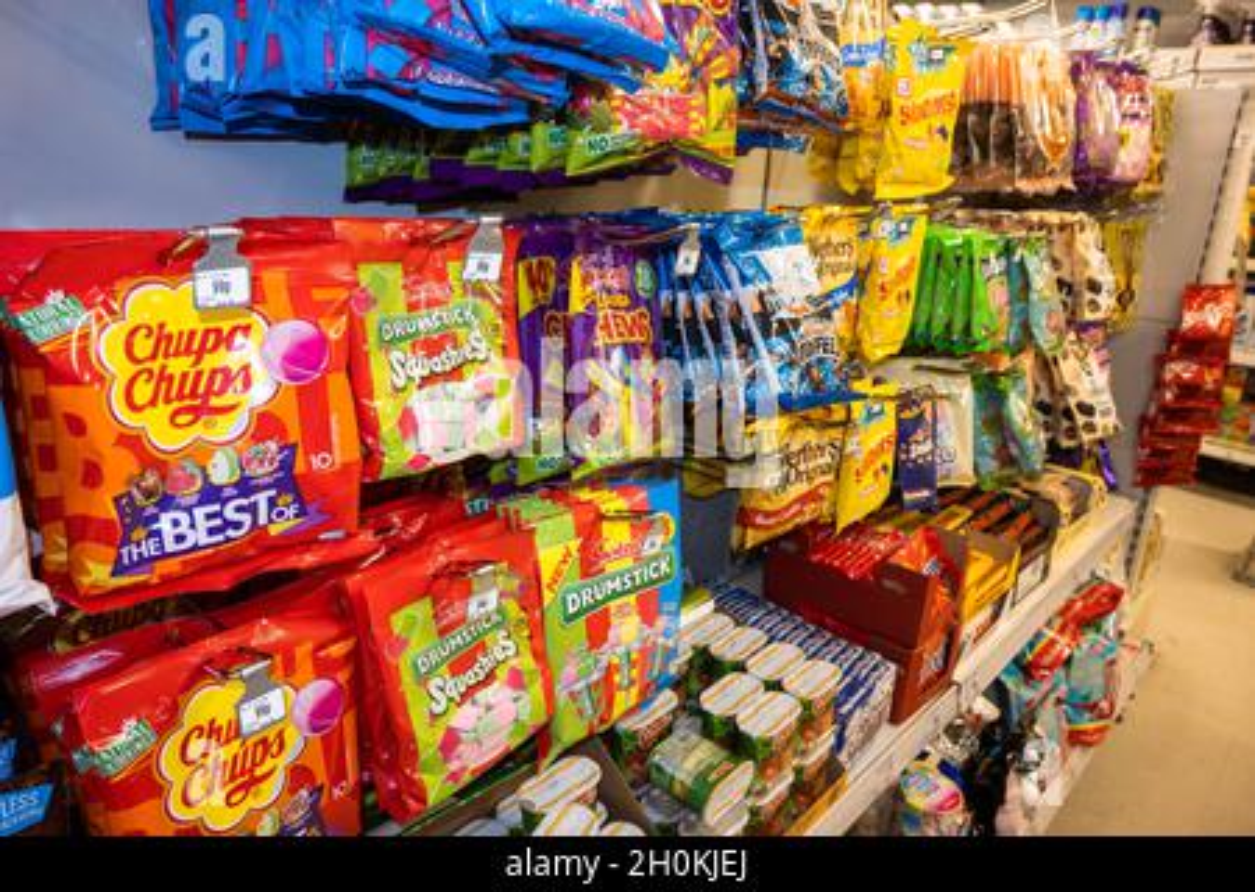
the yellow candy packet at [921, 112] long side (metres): 0.180
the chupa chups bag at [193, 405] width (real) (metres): 0.190
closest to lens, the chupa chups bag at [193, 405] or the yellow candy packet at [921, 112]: chupa chups bag
